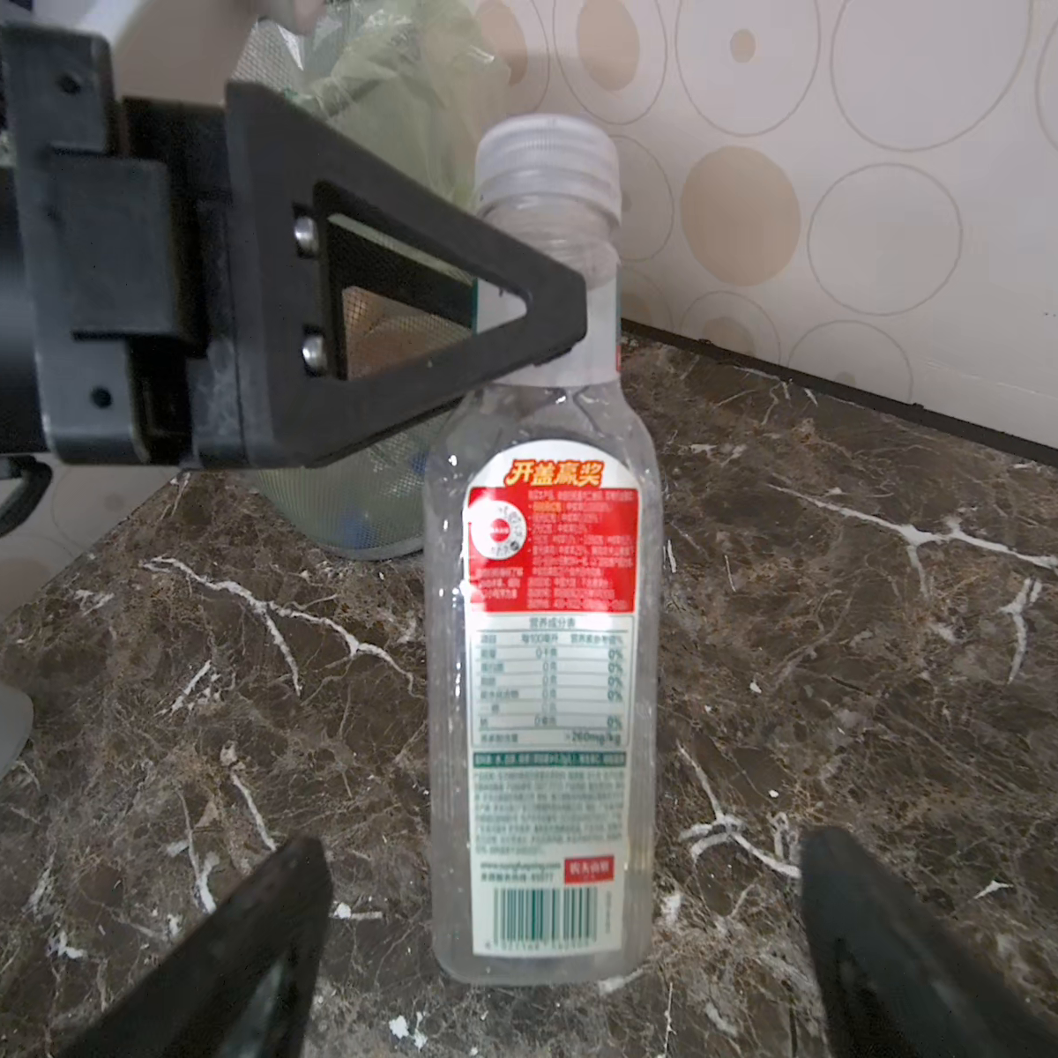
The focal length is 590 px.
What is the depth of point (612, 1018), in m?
0.282
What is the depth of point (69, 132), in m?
0.095
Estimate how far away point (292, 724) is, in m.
0.407
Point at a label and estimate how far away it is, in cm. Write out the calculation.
Pixel: (551, 497)
Endpoints: (551, 440), (551, 956)
Size in the image = 956 - 440 = 516 px
Physical size ≈ 11.9 cm
Distance from the camera = focal length * physical size / size in the image = 590 * 11.9 / 516 = 13.6 cm
